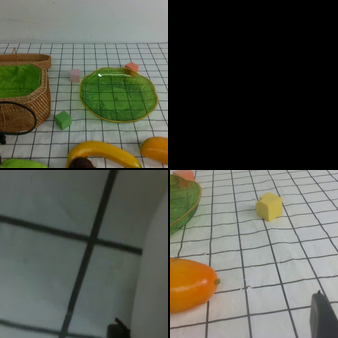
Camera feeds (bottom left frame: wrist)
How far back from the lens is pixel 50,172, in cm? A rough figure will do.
11
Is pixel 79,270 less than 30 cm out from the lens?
Yes
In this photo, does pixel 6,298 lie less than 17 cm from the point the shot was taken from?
Yes
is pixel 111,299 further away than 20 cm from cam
No
